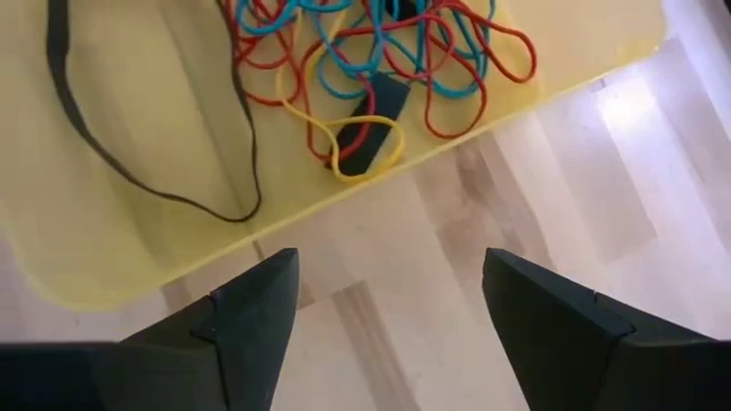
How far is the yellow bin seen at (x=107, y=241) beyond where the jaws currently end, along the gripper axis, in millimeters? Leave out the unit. 51
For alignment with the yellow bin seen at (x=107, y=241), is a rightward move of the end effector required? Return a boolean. false
